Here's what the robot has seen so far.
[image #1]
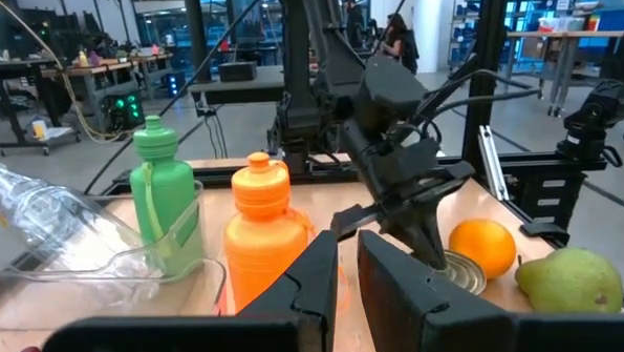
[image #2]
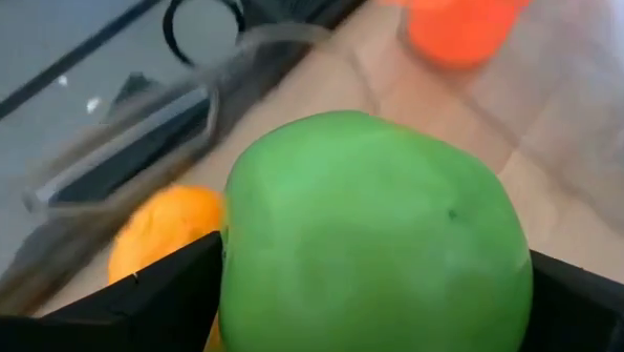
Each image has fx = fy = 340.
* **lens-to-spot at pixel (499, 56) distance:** 243 millimeters
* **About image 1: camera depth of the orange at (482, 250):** 375 millimeters
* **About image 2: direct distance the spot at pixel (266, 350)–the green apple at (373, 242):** 31 millimeters
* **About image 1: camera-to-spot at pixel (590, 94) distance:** 641 millimeters
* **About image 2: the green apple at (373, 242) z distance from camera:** 65 millimeters
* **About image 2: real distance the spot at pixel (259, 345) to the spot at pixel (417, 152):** 53 millimeters
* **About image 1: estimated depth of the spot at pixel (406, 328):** 65 millimeters
